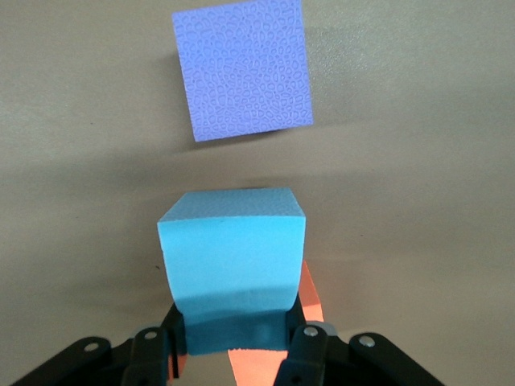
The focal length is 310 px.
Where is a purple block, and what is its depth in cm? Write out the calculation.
Location: (242, 50)
Edge pixels: (183, 77), (306, 59)
Span in pixels = sqrt((306 - 183)^2 + (77 - 59)^2) = 124 px
True span: about 5.6 cm
Distance = focal length * true span / span in pixels = 310 * 5.6 / 124 = 14.0 cm
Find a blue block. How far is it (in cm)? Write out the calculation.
Location: (233, 243)
Edge pixels: (167, 274), (300, 267)
Span in pixels = sqrt((300 - 167)^2 + (274 - 267)^2) = 133 px
True span: about 5.6 cm
Distance = focal length * true span / span in pixels = 310 * 5.6 / 133 = 13.1 cm
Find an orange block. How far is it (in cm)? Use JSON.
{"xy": [254, 366], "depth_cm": 18.2}
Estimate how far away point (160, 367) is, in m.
0.091
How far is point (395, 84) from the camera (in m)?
0.205
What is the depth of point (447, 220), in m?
0.232
